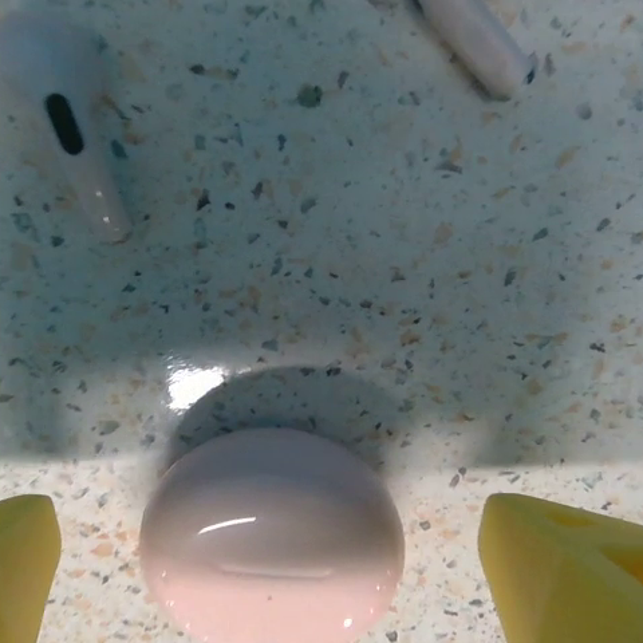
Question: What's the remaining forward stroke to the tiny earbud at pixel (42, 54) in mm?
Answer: It's 12 mm.

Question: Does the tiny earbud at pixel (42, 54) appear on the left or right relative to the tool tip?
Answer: Left!

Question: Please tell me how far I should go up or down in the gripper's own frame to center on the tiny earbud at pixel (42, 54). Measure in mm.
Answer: Offset is 74 mm up.

